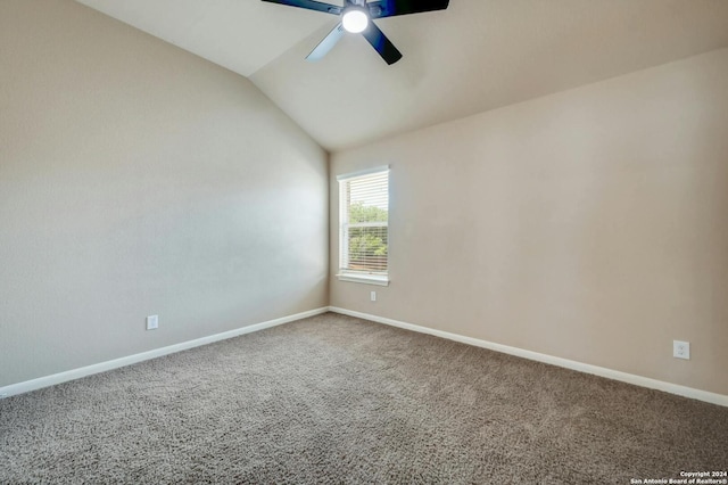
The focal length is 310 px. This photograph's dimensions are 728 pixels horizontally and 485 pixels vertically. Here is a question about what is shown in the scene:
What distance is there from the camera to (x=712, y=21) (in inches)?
75.2

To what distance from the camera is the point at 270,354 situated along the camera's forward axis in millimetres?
2934

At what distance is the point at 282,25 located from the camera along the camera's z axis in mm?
2684

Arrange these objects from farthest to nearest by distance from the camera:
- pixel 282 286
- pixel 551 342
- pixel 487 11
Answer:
1. pixel 282 286
2. pixel 551 342
3. pixel 487 11

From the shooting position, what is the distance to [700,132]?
2.10 m

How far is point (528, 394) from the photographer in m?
2.17

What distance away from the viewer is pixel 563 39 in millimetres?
2248

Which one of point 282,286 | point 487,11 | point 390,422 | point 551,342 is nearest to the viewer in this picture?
point 390,422

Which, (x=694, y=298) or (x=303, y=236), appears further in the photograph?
(x=303, y=236)

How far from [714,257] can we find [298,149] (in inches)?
160

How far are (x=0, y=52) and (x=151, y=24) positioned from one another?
105 cm

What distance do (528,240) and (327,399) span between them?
7.21ft

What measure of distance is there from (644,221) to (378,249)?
2616mm

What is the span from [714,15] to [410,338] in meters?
3.31

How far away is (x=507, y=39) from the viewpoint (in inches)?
93.3

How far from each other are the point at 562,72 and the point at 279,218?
3.21m

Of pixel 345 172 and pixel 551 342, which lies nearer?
pixel 551 342

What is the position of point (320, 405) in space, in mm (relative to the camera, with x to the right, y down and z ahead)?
(-292, 1089, 2037)

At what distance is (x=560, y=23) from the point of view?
85.0 inches

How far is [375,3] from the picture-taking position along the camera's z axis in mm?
1778

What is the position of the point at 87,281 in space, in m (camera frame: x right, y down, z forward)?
(-2.24, 0.32, 2.47)

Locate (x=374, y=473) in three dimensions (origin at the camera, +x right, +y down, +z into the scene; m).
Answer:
(0.05, 1.09, 1.45)

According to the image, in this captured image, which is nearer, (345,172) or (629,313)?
(629,313)
